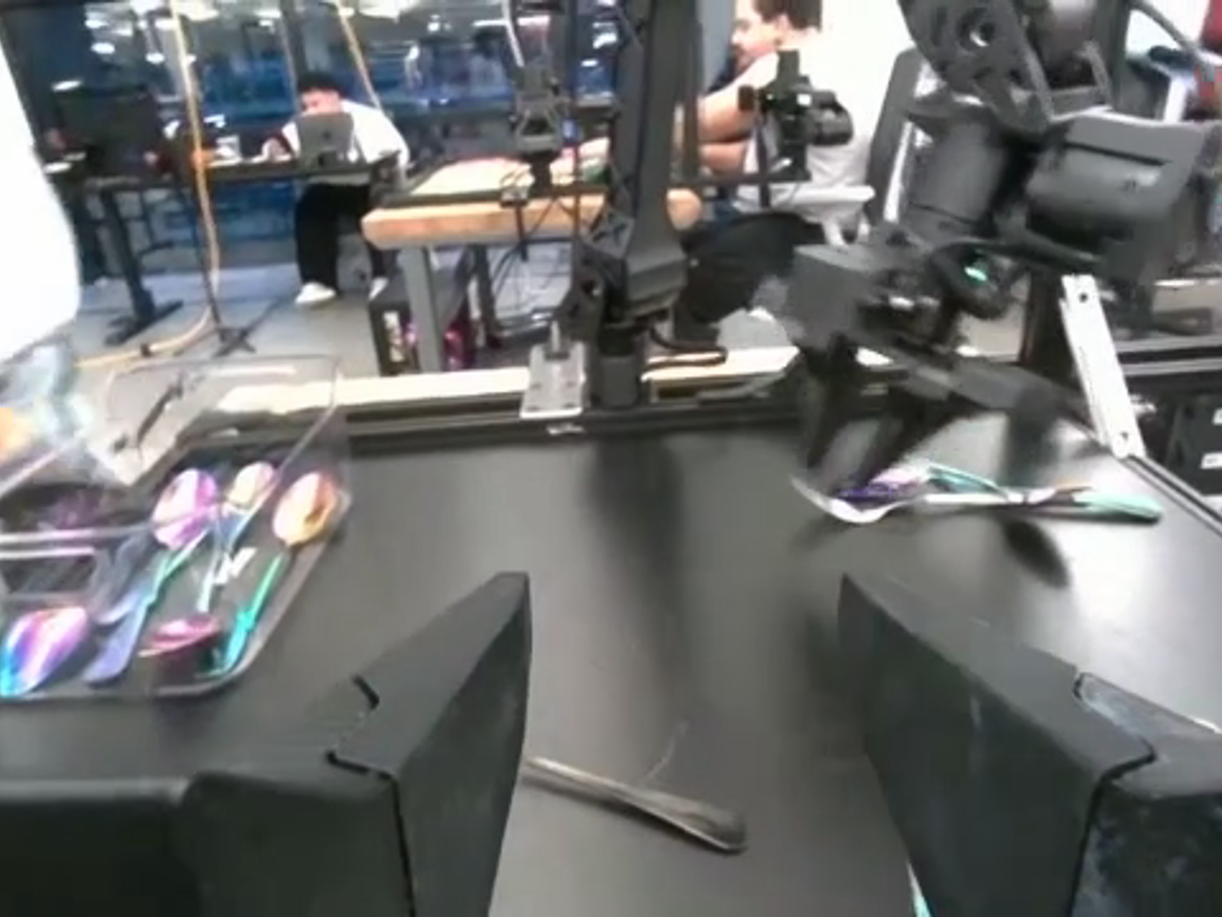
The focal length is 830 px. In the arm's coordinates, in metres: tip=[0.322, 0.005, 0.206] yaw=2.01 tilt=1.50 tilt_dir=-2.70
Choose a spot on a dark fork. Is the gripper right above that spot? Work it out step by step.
Dark fork: at (642, 796)
Spot straight below the gripper: below the picture
Error right in the picture ~ -0.011 m
Error up in the picture ~ 0.169 m
Picture right, in the arm's axes = (cos(yaw), sin(yaw)) = (cos(2.01), sin(2.01)) = (-0.425, 0.905)
Picture up, in the arm's axes = (-sin(yaw), cos(yaw)) = (-0.905, -0.425)
Move = error right * picture right + error up * picture up = -0.011 * (-0.425, 0.905) + 0.169 * (-0.905, -0.425) = (-0.148, -0.082) m
Target = tip + move = (0.322, 0.005) + (-0.148, -0.082) = (0.174, -0.077) m
Distance to move = sqrt((-0.148)**2 + (-0.082)**2) = 0.169 m
Lined up (within 0.02 m)? 0.169 >= 0.02, so no
